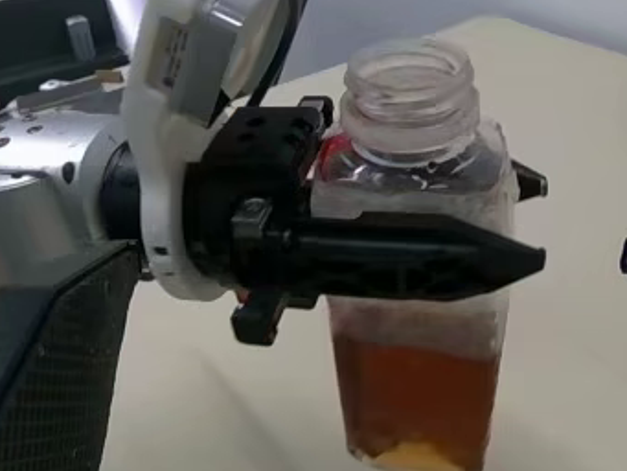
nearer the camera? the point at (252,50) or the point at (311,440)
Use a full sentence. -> For the point at (252,50) versus the point at (311,440), closer to the camera is the point at (252,50).
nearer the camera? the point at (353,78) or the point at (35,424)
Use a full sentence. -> For the point at (353,78) versus the point at (35,424), closer to the camera is the point at (35,424).
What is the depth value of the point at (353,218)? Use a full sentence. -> The z-distance from the camera to the point at (353,218) is 207 mm.
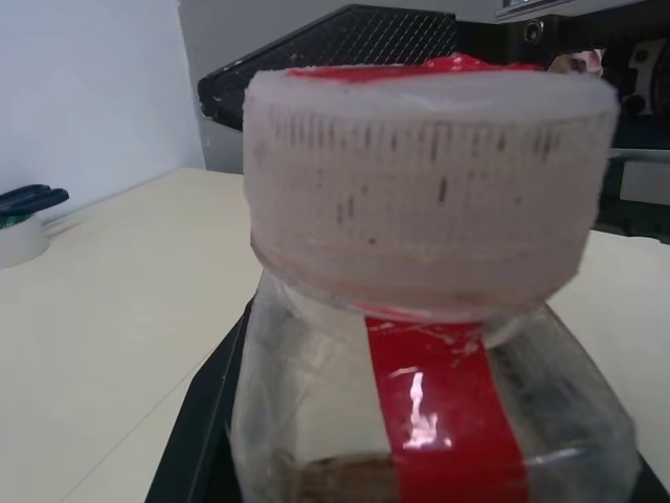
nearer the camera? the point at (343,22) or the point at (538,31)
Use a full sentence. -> For the point at (343,22) versus the point at (538,31), closer to the camera is the point at (343,22).
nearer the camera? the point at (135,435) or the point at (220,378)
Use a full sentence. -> For the point at (135,435) versus the point at (220,378), closer to the camera is the point at (220,378).
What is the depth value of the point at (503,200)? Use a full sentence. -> The z-distance from the camera to the point at (503,200) is 74 mm.
